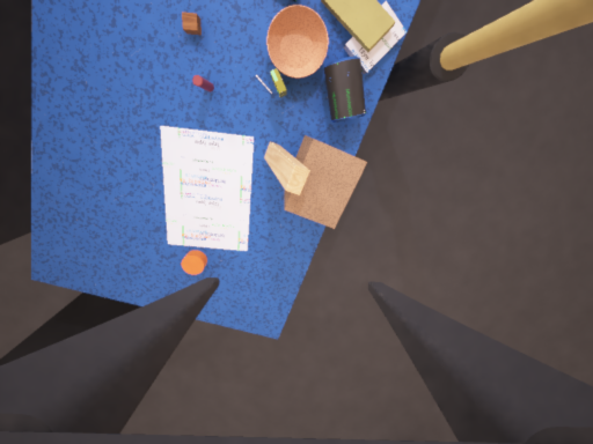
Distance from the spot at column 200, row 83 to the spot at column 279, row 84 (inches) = 5.8
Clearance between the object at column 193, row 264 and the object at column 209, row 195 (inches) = 0.4
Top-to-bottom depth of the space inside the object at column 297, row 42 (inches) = 1.8
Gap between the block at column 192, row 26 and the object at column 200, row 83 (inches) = 3.3
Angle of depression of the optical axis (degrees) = 69
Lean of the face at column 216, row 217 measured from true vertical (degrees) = 90
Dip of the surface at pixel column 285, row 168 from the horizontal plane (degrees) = 77
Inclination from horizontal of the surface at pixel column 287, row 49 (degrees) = 0
